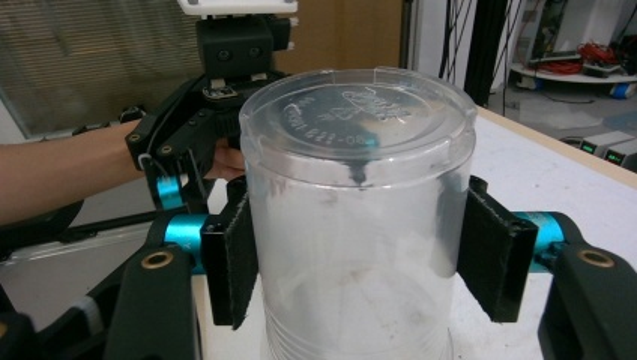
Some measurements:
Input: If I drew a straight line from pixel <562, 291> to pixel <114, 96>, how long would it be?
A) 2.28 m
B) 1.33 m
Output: A) 2.28 m
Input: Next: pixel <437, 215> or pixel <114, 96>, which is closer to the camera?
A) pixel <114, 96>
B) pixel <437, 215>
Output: B) pixel <437, 215>
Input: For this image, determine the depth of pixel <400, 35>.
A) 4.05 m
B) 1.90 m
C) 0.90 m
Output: B) 1.90 m
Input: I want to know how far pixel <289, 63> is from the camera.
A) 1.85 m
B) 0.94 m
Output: A) 1.85 m
